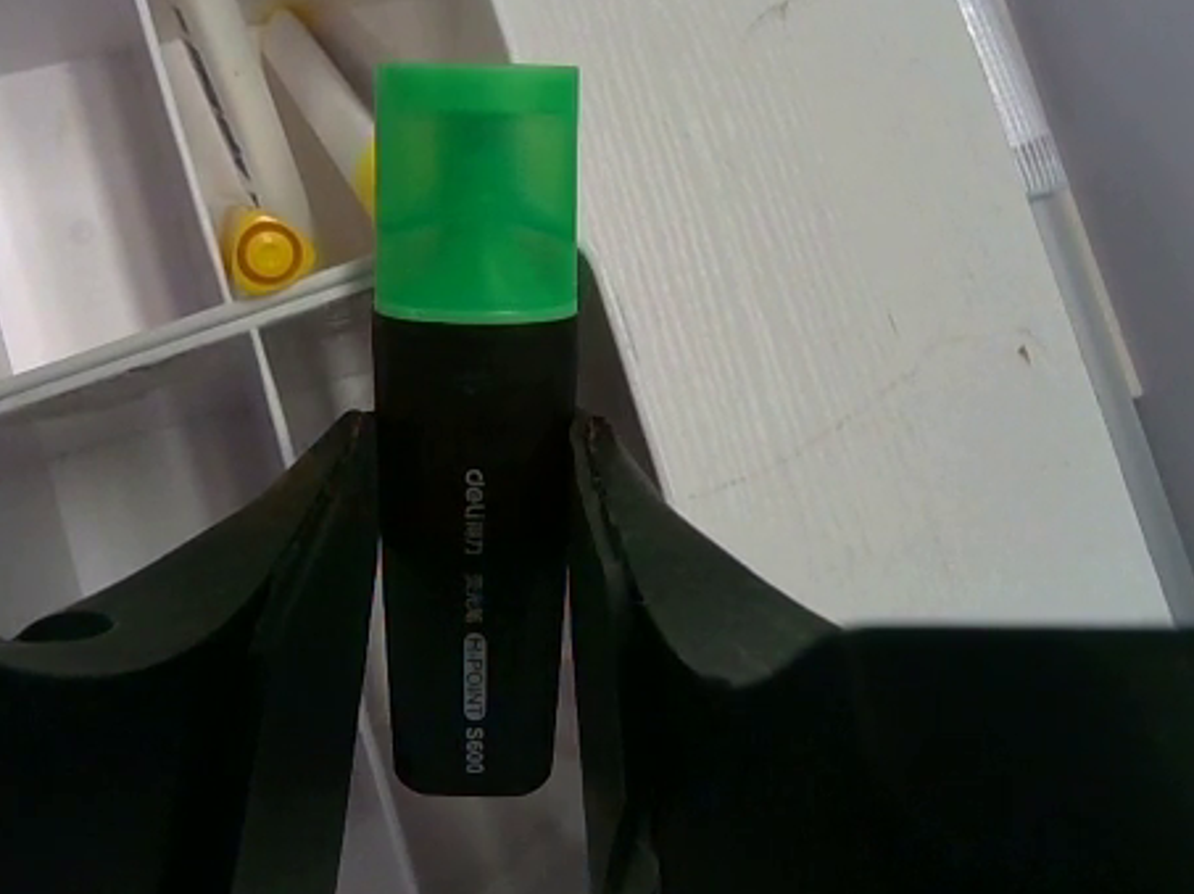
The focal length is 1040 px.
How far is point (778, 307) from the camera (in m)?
0.31
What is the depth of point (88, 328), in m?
0.25
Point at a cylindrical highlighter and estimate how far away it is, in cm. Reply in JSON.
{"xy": [475, 299], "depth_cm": 12.7}
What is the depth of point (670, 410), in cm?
29.3
